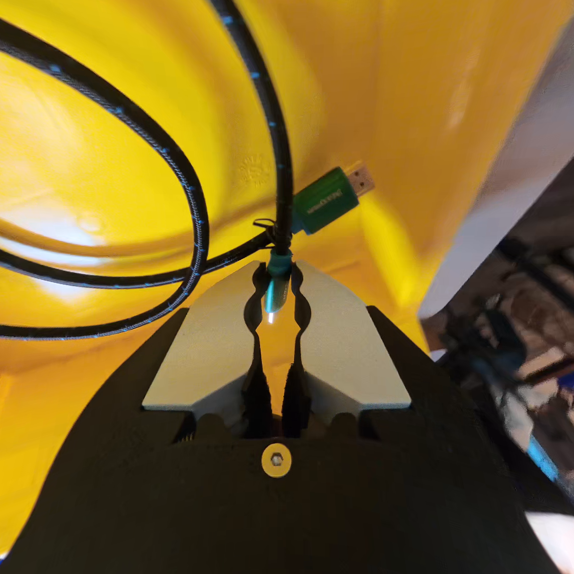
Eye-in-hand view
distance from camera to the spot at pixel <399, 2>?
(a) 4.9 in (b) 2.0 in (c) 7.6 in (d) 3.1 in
(d)
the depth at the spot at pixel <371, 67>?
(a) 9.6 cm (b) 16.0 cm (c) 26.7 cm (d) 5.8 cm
(a)
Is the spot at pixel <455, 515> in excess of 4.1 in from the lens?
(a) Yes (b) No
(b)
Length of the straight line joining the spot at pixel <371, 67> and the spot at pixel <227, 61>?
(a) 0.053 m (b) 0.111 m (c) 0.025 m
(a)
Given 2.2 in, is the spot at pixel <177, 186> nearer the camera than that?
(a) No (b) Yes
(a)
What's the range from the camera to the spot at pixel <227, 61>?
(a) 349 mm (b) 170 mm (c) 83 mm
(c)
